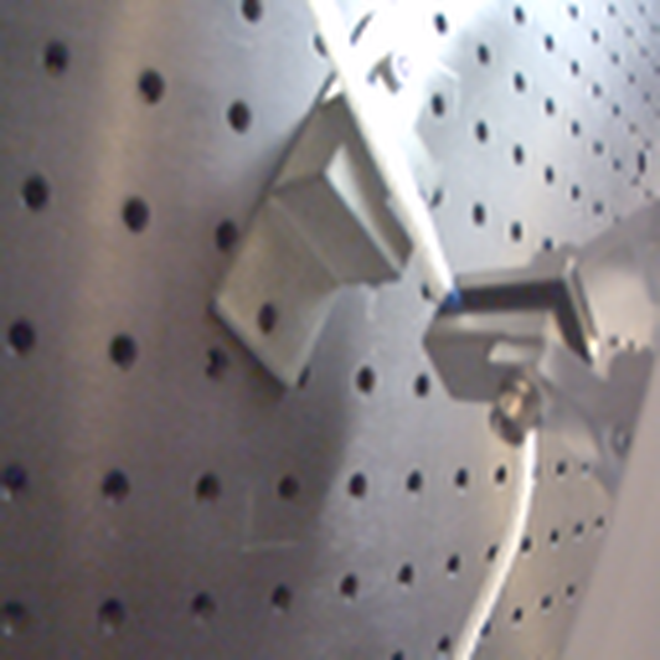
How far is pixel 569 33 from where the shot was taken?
0.240 meters

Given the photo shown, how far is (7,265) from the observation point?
0.346 ft

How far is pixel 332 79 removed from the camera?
0.505 ft

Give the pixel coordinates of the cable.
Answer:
[415,208]

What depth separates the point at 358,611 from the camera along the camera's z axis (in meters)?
0.167

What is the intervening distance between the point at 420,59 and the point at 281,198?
0.239 ft

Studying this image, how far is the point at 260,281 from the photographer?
140 mm

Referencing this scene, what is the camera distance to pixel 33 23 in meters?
0.105

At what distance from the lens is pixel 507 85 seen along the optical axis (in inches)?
8.18

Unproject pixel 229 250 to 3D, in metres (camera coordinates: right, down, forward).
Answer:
(-0.028, -0.017, 0.140)

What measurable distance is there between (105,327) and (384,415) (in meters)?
0.089

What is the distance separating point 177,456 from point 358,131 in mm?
75

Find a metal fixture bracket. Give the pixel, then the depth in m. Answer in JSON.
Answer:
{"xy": [322, 234], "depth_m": 0.141}

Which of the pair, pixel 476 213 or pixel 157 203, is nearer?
pixel 157 203

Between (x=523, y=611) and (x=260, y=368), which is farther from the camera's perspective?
(x=523, y=611)

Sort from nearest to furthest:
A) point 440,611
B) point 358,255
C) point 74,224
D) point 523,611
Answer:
point 74,224
point 358,255
point 440,611
point 523,611

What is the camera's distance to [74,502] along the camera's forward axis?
0.379ft

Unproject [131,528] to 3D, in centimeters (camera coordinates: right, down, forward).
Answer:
(-5.0, 3.6, 12.4)

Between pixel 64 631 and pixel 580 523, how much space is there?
24.1 centimetres
